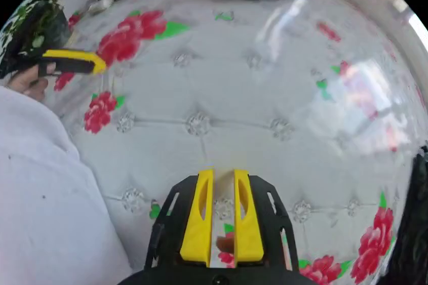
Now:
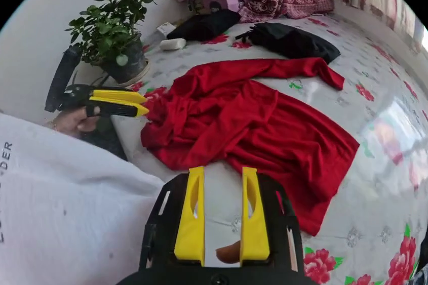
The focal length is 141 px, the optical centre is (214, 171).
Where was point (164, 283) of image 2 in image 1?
on the gripper
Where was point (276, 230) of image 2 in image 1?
on the gripper
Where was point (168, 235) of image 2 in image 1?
on the gripper
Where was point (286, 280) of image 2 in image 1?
on the gripper
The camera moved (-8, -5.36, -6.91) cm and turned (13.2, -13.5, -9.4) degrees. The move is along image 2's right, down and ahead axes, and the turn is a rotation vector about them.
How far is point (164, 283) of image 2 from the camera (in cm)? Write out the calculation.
Match in image 1: it moves with the camera, so can't triangulate
Depth ≈ 4.3 cm
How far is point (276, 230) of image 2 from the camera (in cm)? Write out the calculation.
Match in image 1: it moves with the camera, so can't triangulate
Depth ≈ 6.7 cm
